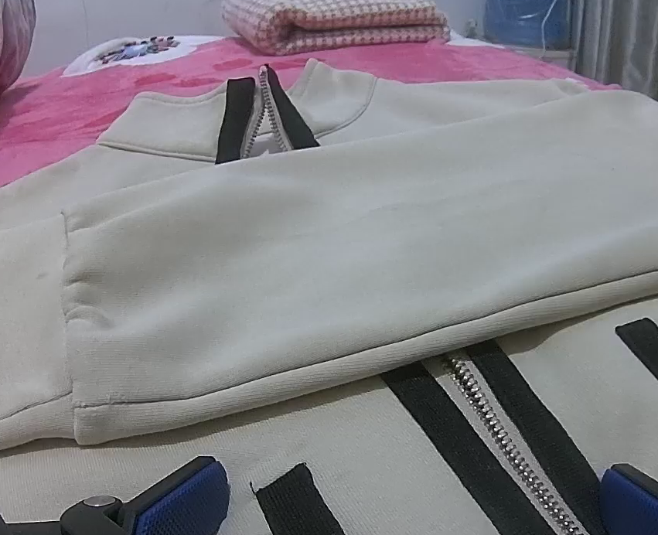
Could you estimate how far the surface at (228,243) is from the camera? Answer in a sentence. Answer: The depth of the surface at (228,243) is 227 mm.
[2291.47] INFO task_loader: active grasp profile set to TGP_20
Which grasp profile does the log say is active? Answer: The active grasp profile is TGP_20.
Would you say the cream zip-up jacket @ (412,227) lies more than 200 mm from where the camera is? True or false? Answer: true
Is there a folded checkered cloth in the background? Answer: Yes, there is.
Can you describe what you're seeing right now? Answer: A cream zip-up garment with black stripes lies with a sleeve folded across it on a pink bedspread, with a folded checkered cloth behind it and my gripper's fingertips at the bottom.
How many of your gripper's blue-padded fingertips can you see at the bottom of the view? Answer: Two.
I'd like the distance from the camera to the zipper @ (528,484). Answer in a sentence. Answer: In camera coordinates, the zipper @ (528,484) has a depth of 139 mm.
